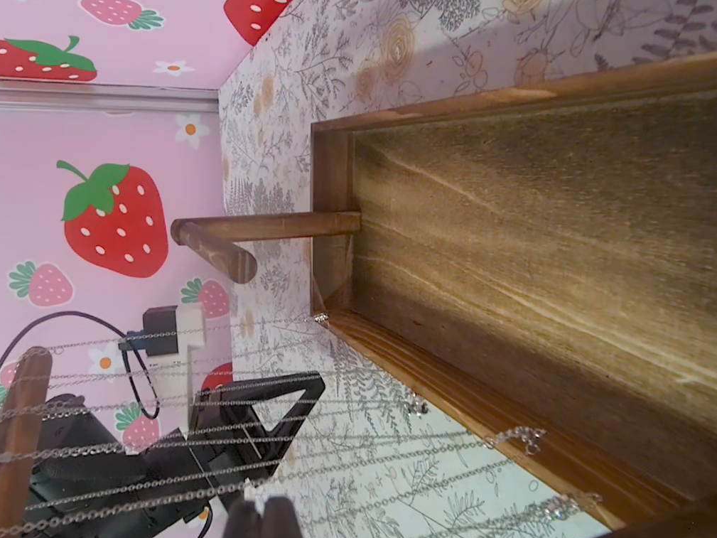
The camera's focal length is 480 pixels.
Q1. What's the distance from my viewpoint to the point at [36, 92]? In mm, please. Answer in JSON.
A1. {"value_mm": 649}

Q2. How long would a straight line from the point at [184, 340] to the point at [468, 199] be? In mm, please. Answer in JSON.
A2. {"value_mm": 207}

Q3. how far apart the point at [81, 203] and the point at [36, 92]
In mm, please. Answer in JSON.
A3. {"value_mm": 171}

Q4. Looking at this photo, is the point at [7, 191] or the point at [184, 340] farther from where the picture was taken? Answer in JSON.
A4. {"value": "point at [7, 191]"}

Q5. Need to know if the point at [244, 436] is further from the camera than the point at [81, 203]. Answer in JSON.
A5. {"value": false}

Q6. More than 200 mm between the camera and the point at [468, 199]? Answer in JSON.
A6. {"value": true}

